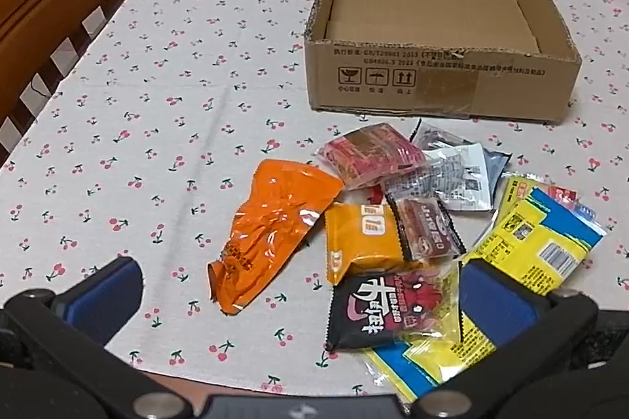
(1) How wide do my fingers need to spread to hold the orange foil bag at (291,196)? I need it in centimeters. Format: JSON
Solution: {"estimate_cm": 5.3}
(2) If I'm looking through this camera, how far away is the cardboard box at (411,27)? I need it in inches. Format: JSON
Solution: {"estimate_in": 21.3}
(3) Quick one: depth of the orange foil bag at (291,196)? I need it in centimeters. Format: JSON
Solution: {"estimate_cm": 37.0}
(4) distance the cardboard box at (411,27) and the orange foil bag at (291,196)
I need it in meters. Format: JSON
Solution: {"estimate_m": 0.279}
